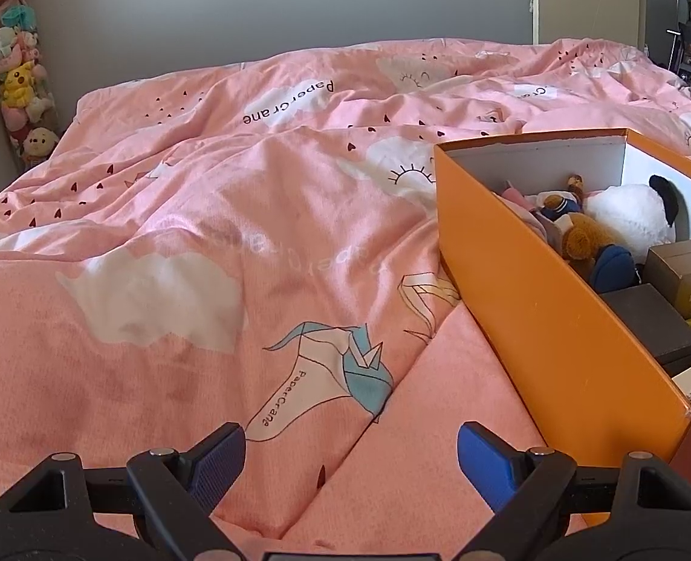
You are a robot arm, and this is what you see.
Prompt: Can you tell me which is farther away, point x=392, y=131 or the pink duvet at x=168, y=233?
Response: point x=392, y=131

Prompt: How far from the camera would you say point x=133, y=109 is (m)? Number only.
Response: 0.955

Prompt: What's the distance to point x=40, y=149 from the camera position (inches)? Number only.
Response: 65.2

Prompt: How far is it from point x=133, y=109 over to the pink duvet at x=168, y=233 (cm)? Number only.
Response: 79.5

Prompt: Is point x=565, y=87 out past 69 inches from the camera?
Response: No

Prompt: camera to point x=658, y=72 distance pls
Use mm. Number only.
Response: 930

